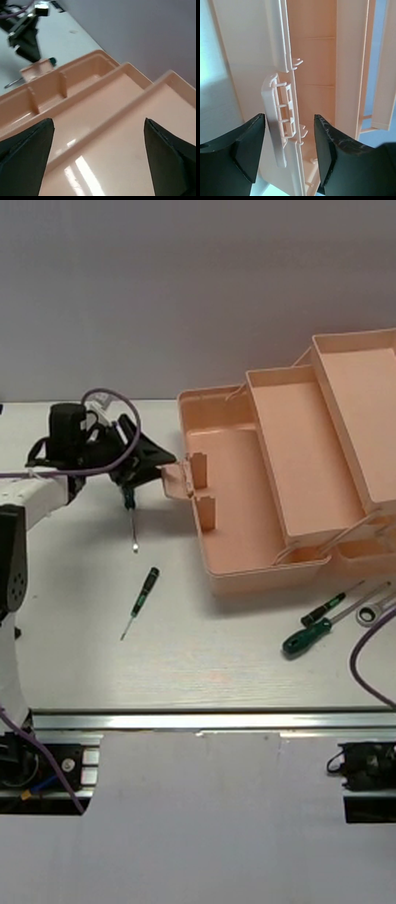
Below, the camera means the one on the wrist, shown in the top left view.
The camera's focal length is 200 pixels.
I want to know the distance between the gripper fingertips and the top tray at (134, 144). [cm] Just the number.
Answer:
24
